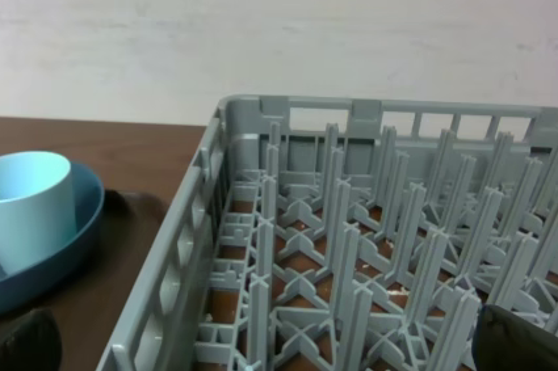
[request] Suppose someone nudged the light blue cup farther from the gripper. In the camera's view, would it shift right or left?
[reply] left
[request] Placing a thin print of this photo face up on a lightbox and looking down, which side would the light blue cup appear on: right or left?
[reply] left
